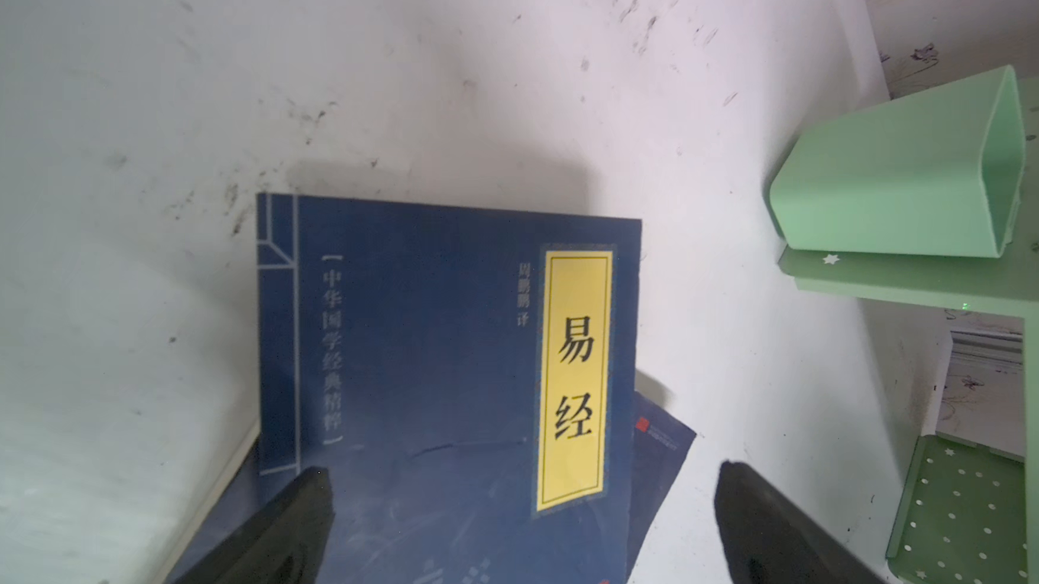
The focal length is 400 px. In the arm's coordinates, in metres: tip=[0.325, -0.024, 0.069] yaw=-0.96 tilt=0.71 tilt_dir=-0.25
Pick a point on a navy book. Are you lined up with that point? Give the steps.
Navy book: at (450, 323)
Spot straight below the gripper: (448, 423)
Error right in the picture ≈ 0.000 m
Error up in the picture ≈ 0.032 m
Picture right, in the arm's axes = (cos(yaw), sin(yaw)) = (cos(-0.96), sin(-0.96)) = (0.574, -0.819)
Picture up, in the arm's axes = (-sin(yaw), cos(yaw)) = (0.819, 0.574)
Move = error right × picture right + error up × picture up = 0.000 × (0.574, -0.819) + 0.032 × (0.819, 0.574) = (0.026, 0.018) m
Goal = tip + move = (0.325, -0.024) + (0.026, 0.018) = (0.351, -0.006) m
Distance to move = √(0.026² + 0.018²) = 0.032 m
Lined up (within 0.02 m)? 0.032 ≥ 0.02, so no
